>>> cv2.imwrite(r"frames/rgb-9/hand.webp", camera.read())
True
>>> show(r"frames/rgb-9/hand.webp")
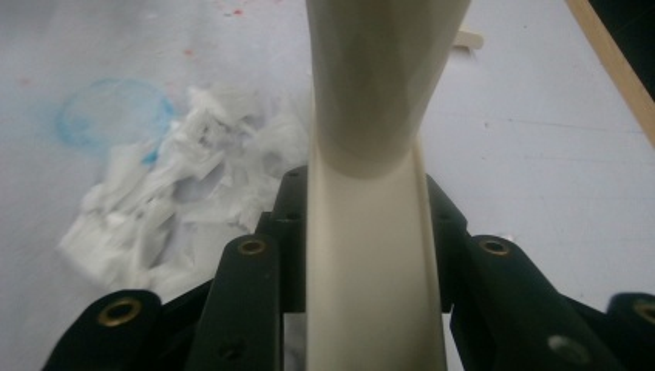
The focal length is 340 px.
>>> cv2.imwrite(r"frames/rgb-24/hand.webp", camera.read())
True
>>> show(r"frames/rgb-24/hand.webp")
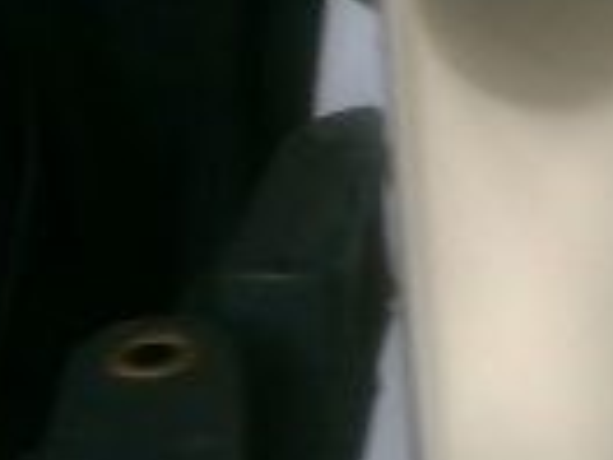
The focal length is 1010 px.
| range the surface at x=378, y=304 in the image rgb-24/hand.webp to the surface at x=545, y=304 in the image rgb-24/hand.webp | 1.7 cm |
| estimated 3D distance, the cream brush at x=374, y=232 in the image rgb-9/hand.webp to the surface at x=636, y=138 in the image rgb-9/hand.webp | 31.7 cm |
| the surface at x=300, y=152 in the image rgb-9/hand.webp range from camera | 16.7 cm |
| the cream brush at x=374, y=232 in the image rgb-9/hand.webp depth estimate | 8.0 cm |
